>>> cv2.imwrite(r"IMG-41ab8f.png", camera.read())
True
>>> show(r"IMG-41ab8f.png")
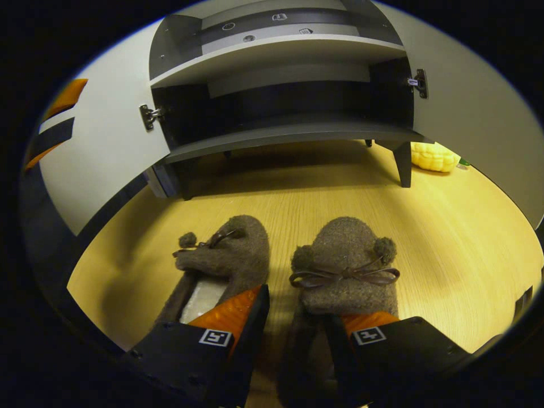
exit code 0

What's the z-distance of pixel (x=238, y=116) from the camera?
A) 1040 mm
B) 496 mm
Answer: B
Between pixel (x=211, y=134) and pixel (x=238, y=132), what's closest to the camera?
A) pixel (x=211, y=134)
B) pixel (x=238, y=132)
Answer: B
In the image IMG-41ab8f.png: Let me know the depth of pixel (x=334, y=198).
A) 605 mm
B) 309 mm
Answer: B
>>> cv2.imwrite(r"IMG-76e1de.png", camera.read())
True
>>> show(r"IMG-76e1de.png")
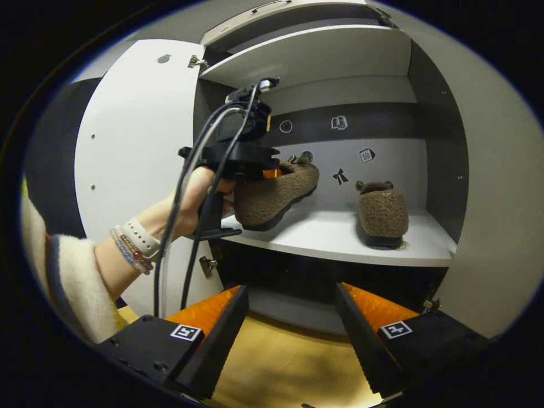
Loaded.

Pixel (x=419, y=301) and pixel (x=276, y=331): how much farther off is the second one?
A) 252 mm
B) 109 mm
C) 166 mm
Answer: C
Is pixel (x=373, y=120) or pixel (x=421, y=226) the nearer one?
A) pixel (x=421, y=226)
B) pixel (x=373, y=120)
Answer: A
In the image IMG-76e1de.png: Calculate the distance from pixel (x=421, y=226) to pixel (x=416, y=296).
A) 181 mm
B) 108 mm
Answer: A
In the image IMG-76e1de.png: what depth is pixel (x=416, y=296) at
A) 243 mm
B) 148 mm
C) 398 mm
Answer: A
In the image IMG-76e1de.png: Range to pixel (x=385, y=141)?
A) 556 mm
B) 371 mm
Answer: B
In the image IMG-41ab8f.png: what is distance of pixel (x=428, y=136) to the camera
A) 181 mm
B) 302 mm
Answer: A
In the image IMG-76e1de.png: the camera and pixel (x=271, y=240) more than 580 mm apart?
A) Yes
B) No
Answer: B
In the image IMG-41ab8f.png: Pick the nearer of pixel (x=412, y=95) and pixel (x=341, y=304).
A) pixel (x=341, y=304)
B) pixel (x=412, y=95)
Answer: A
